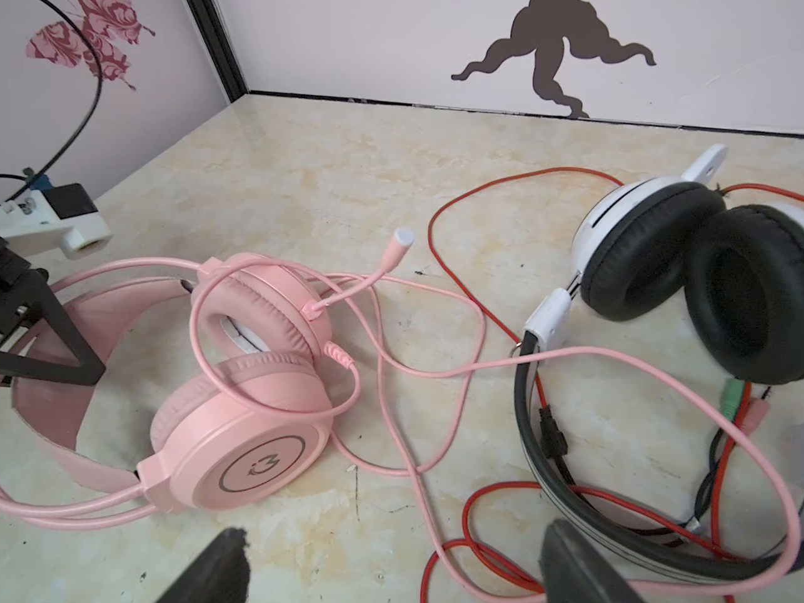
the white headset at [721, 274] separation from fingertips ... 11.3 inches.
